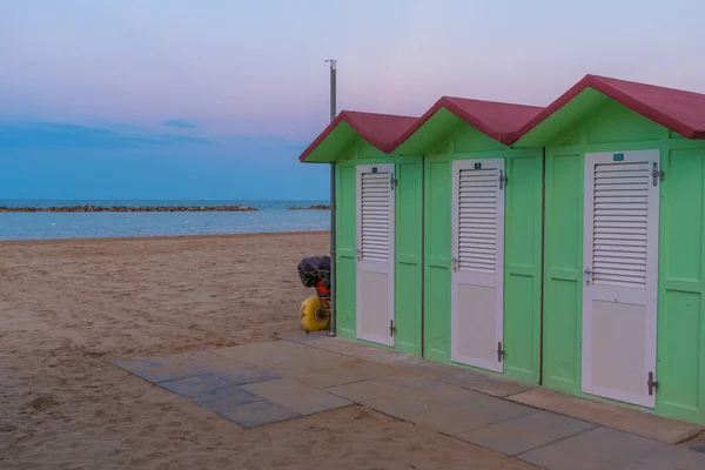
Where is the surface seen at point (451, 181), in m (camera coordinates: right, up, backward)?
(1.07, 0.57, -7.69)

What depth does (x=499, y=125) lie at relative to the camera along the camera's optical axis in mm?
7016

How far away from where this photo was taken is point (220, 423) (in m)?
6.00

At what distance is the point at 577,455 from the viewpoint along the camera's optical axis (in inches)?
202

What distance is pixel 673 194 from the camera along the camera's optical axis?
5.73 m

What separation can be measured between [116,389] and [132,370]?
2.37 ft

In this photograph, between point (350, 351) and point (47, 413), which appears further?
point (350, 351)

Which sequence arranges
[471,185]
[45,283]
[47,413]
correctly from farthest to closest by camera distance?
[45,283] > [471,185] > [47,413]

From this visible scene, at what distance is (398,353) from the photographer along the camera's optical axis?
8453 mm

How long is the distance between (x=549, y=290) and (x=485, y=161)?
58.3 inches

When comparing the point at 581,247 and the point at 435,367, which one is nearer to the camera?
the point at 581,247

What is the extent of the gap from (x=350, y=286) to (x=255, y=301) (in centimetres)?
416

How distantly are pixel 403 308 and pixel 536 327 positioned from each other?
6.30ft

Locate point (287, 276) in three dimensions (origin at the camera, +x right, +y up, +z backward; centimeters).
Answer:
(-152, -97, -1673)

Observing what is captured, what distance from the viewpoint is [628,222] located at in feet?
20.0

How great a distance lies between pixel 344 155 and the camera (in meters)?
9.20

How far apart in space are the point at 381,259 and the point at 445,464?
13.0ft

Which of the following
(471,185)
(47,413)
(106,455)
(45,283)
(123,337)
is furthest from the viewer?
(45,283)

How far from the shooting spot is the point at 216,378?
293 inches

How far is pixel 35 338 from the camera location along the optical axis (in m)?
9.70

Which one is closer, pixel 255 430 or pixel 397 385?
pixel 255 430

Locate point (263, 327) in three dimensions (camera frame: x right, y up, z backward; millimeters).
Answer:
(-1302, -1353, -10516)

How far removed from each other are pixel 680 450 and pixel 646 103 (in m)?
2.63
